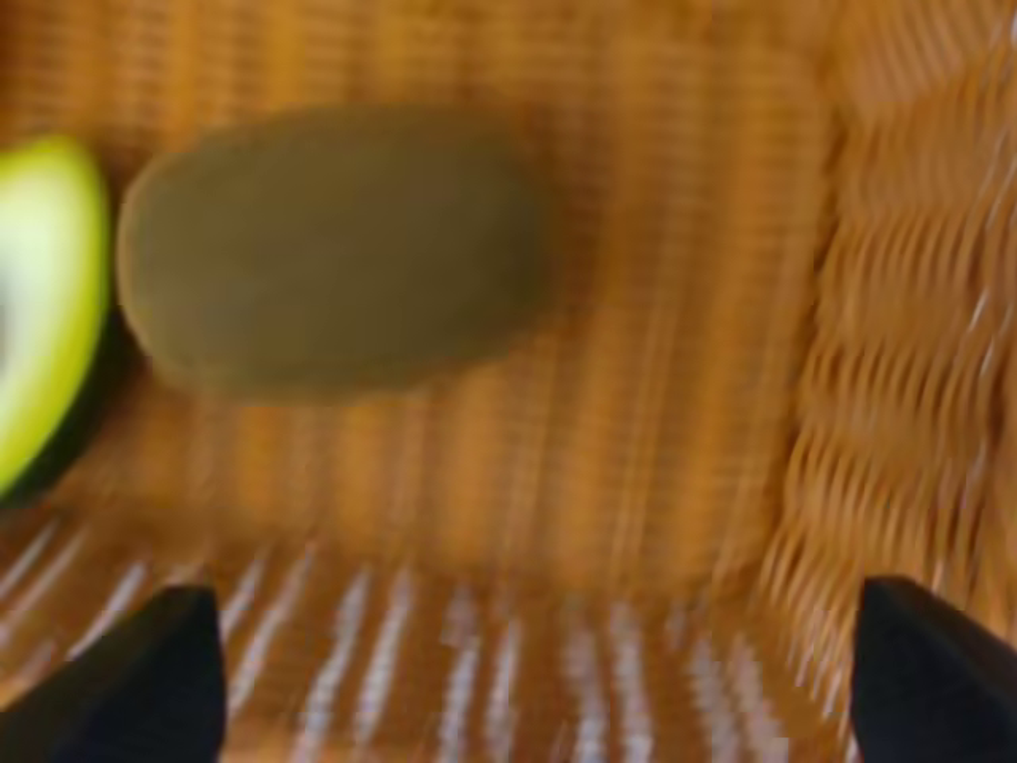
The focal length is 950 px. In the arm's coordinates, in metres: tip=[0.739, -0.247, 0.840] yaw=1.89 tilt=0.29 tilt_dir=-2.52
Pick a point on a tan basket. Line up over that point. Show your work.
Tan basket: at (595, 547)
Going straight down, the gripper lands at: (565, 455)
Gap right in the image ~ 0.007 m
Gap up in the image ~ -0.023 m
Image right, in the arm's axes = (cos(yaw), sin(yaw)) = (cos(1.89), sin(1.89)) = (-0.314, 0.949)
Image up, in the arm's axes = (-sin(yaw), cos(yaw)) = (-0.949, -0.314)
Move = gap right * image right + gap up * image up = 0.007 * (-0.314, 0.949) + (-0.023) * (-0.949, -0.314) = (0.020, 0.014) m
New position = tip + move = (0.739, -0.247) + (0.020, 0.014) = (0.759, -0.233) m
Length of the move = sqrt(0.020**2 + 0.014**2) = 0.024 m
Lined up before the move (within 0.02 m)? 0.024 >= 0.02, so no
